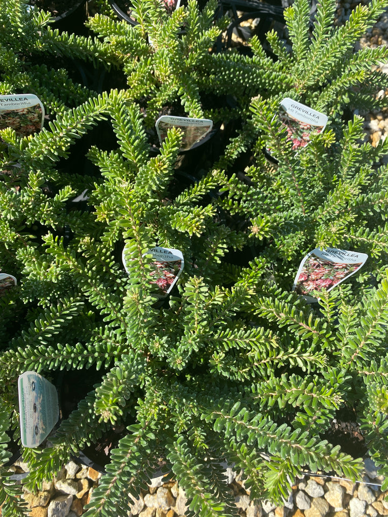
By my estimate, point (217, 410) is 45.4 cm from the camera.
Between the plastic plant label at (36, 408) and point (6, 308), the object deeper in the scene is point (6, 308).
From point (139, 46) to the plastic plant label at (36, 408) it is 46.7 cm.
The estimated distance from point (217, 410) to point (19, 120) is 40.9 cm.
Point (19, 120) has a depth from the camera of 55.9 cm.
Seen from the camera, point (139, 46) lies at a depth of 61.3 cm.
